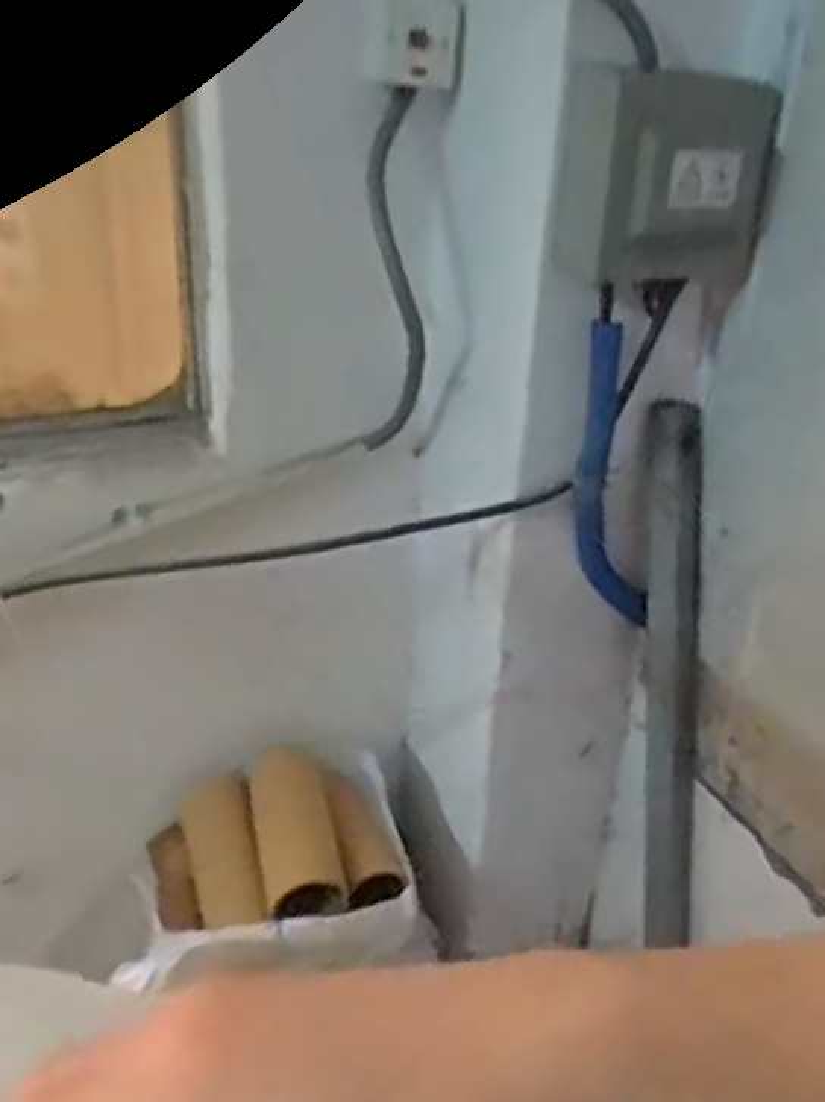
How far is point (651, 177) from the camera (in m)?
0.967
